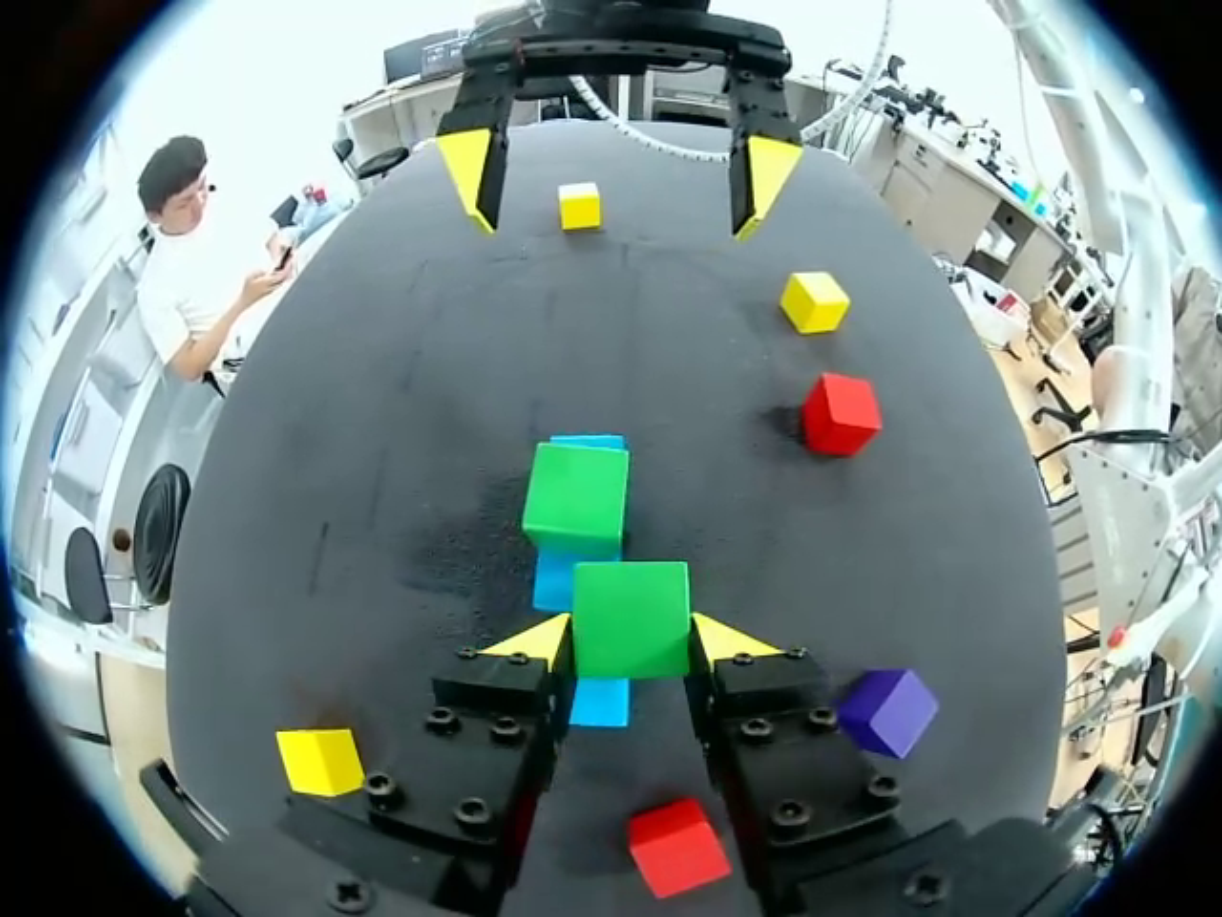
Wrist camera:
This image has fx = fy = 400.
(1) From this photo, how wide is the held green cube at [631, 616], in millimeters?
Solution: 32 mm
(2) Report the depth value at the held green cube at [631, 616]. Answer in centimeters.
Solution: 10.0 cm
